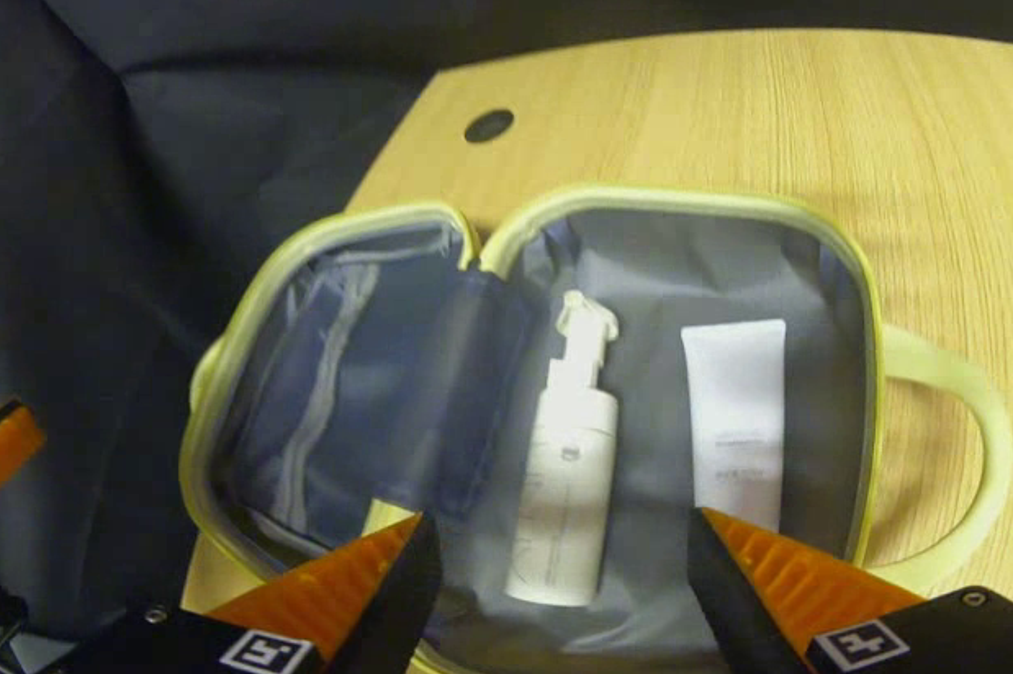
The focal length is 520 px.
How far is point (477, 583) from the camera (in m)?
0.250
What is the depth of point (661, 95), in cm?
46.4
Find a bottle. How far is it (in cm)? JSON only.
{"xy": [555, 557], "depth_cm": 21.8}
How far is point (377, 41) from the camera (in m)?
0.454
